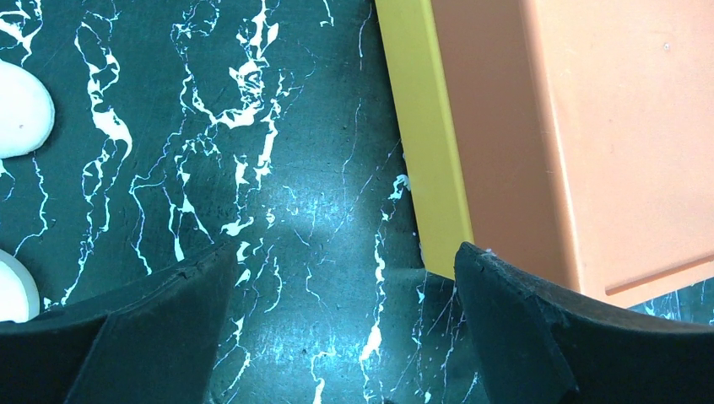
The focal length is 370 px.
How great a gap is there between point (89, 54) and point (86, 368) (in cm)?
24.5

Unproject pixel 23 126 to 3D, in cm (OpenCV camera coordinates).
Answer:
(-19.7, -4.5, 20.9)

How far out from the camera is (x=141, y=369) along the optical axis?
0.263 feet

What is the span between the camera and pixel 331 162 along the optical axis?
0.277 m

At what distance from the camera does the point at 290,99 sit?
0.882 feet

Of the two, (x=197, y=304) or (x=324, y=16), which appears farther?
(x=324, y=16)

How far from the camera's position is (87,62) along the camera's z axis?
231mm

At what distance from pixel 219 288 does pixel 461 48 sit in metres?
0.169

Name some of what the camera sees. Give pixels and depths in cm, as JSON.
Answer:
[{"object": "orange box", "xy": [591, 126], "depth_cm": 16.1}]

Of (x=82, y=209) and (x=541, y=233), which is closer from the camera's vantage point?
(x=541, y=233)

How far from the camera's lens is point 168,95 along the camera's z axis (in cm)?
24.5

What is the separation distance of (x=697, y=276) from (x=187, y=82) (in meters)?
0.312

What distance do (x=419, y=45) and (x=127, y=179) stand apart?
0.686ft

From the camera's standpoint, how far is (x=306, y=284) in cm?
26.9

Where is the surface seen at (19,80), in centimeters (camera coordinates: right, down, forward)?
(-19.9, -7.2, 21.0)

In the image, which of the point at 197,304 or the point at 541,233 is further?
the point at 541,233

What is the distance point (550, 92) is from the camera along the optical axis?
15.4 centimetres

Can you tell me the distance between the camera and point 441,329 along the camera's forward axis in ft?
0.986
